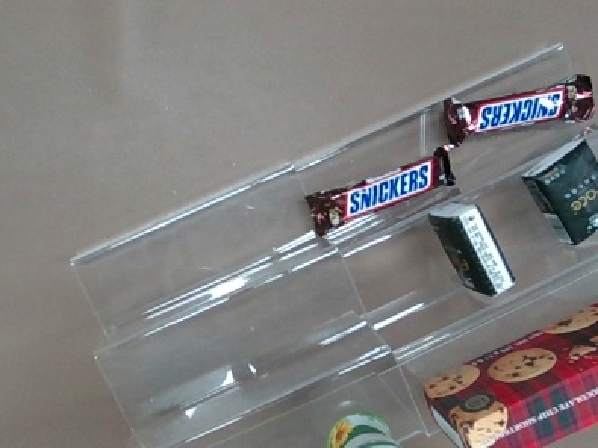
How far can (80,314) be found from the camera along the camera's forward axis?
56.0 cm

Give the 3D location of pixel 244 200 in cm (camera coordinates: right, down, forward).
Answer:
(-5.1, -2.2, 56.7)

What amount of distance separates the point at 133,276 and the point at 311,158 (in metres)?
0.20

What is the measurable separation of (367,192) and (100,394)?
32.0 cm

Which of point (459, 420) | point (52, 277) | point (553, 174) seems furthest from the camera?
point (52, 277)

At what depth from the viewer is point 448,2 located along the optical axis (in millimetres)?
581

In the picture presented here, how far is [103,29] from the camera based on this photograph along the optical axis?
550 millimetres

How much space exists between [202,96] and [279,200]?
0.12 m

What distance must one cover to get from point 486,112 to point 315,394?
0.958 feet

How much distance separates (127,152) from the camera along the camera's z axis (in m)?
0.56

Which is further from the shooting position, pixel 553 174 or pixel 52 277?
pixel 52 277

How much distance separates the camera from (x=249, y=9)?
56.1 centimetres

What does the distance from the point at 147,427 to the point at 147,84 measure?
321 millimetres

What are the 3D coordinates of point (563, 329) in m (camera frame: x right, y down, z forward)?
(0.207, 0.083, 0.475)

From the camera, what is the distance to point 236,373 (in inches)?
22.62

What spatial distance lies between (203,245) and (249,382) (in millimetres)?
139

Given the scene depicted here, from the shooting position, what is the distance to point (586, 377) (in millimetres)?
387

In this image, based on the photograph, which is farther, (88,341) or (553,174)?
(88,341)

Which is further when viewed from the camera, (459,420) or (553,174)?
(553,174)

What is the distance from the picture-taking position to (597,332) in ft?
1.43

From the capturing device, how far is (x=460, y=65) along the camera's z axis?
585mm

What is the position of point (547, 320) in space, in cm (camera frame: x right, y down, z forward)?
(23.2, 9.1, 56.8)

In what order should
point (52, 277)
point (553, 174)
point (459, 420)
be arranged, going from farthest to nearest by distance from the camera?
1. point (52, 277)
2. point (553, 174)
3. point (459, 420)
